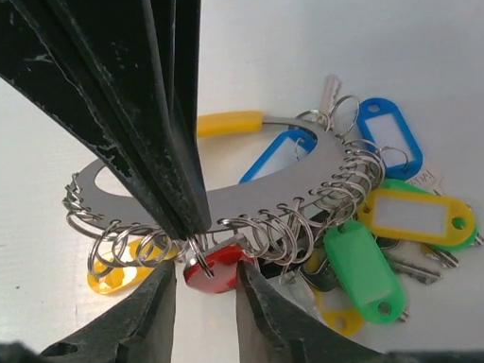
Between the yellow tag at [124, 278] and the red tag at [224, 259], the one that lies farther from the camera is the yellow tag.
The width across the blue tag at [382, 125] works out to 0.018 m.
The segment joining the yellow tag at [124, 278] and the red tag at [224, 259] has a length of 0.088 m.
